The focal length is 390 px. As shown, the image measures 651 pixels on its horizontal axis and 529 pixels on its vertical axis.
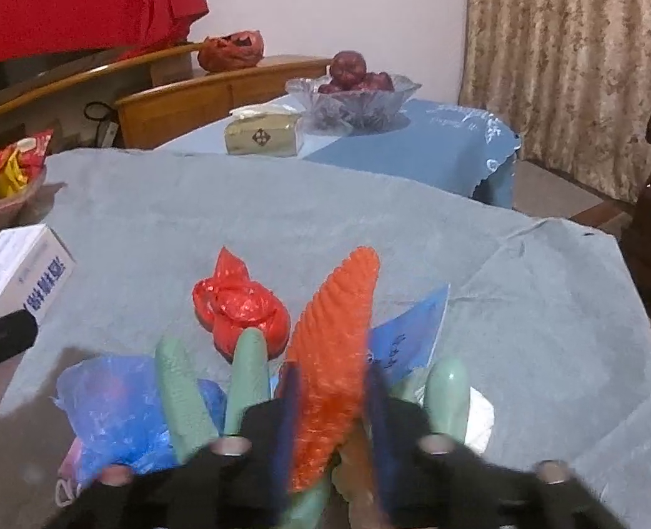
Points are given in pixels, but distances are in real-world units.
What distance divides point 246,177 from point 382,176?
18.2cm

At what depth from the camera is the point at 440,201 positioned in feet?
1.396

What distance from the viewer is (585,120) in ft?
5.211

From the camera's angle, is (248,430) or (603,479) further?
(603,479)

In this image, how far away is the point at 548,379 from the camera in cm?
21.8

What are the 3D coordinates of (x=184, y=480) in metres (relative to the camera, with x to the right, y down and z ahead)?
(-0.029, 0.043, 0.065)

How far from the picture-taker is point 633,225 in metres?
0.893

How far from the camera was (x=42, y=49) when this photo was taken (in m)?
0.891

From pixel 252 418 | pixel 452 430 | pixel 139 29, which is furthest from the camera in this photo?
pixel 139 29

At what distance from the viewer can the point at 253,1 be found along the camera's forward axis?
137.8cm

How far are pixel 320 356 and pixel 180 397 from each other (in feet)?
0.231

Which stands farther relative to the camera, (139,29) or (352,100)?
(139,29)

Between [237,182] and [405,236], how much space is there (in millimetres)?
247

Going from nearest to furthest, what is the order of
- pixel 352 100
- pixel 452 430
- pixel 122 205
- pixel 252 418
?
pixel 252 418 < pixel 452 430 < pixel 122 205 < pixel 352 100

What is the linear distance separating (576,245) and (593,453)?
237 millimetres

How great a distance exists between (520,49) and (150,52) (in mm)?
1917

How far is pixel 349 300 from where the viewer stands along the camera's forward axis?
16.2cm

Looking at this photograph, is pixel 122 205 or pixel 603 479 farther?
pixel 122 205

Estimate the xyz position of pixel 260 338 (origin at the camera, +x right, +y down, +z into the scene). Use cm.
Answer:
(-3.4, 3.9, 20.0)

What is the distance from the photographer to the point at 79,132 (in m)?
1.292

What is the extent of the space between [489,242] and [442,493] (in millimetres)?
328

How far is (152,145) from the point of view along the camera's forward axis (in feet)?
3.812

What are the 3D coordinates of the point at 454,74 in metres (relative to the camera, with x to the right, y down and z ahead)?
(0.827, -1.238, 2.172)
